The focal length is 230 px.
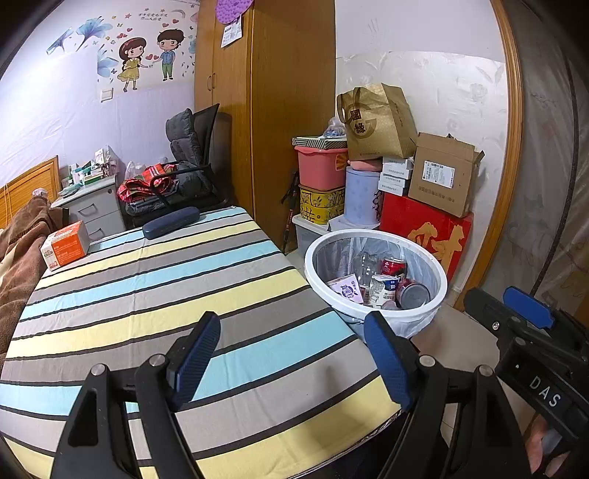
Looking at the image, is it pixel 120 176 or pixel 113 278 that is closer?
pixel 113 278

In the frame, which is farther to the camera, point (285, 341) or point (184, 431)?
point (285, 341)

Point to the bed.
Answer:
(18, 258)

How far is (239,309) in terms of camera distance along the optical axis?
27.5 centimetres

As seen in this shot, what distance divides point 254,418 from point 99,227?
1.169m

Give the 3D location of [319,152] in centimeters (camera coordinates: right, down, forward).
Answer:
(12.1, -43.6, 89.8)

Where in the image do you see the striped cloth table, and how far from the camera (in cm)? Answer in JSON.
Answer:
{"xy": [147, 295], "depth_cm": 28.6}

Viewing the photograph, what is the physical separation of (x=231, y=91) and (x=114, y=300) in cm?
99.7

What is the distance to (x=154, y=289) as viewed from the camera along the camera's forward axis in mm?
296

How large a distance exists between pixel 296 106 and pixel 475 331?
4.513ft

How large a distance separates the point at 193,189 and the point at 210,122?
312mm

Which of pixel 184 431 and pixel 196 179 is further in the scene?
pixel 196 179

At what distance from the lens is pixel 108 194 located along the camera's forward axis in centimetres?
80.6

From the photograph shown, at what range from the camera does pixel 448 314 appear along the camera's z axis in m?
0.872

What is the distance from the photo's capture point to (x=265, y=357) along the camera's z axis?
0.707 feet

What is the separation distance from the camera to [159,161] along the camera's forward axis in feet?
4.198

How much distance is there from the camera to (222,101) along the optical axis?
91.9 cm

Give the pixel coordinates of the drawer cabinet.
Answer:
(92, 206)

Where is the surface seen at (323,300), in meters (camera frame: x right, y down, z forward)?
(0.043, 0.060, 0.290)

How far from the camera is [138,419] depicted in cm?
13.4
